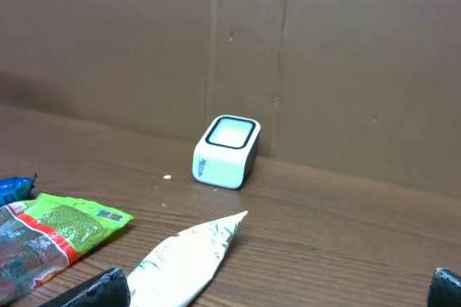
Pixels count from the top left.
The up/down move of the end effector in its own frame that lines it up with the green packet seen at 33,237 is 123 mm down.
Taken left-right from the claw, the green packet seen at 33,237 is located 251 mm to the left.
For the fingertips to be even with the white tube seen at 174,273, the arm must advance 154 mm.
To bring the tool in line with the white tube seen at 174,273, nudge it left.
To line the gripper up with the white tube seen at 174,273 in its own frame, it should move 98 mm to the left and 139 mm down.
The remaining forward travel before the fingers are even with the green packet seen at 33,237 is 185 mm.
